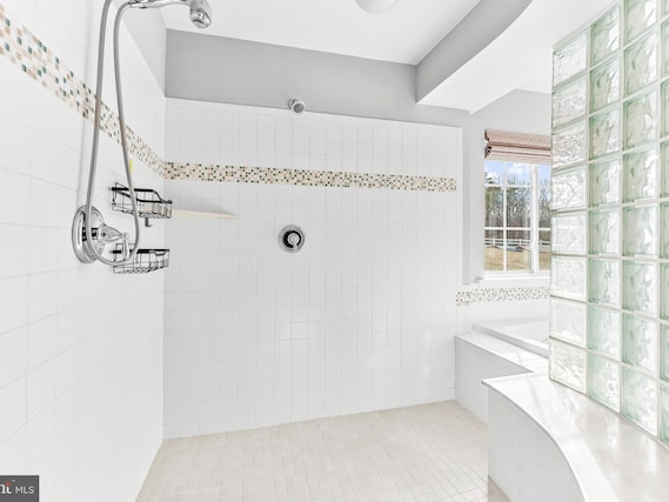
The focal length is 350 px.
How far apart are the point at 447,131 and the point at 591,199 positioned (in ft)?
4.72

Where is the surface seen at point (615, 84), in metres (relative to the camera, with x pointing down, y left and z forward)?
(-0.73, -1.22, 1.54)

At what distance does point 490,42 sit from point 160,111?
198 cm

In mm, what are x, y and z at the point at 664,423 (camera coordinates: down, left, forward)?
(648, -1239, 1327)

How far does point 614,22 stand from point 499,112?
5.04 ft

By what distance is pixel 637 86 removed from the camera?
1.44 metres

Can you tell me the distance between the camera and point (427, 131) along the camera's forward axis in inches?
111

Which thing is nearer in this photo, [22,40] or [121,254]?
[22,40]

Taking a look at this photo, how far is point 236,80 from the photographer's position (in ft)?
7.93

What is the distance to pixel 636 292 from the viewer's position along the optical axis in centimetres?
145

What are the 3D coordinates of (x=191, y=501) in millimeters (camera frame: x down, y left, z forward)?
(1242, 711, 1751)

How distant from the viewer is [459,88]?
254 centimetres

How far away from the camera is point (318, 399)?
2.56 metres

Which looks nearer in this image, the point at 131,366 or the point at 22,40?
the point at 22,40

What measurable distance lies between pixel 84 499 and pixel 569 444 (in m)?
1.78

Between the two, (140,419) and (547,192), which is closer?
(140,419)

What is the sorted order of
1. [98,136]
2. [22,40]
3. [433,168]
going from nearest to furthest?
[22,40] < [98,136] < [433,168]

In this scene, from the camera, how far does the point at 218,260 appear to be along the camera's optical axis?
2368mm

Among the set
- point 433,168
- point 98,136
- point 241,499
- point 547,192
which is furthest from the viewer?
point 547,192

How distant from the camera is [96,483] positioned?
1.34 m

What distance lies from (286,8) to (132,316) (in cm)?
195

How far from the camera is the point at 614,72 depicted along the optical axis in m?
1.55

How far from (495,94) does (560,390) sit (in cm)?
204
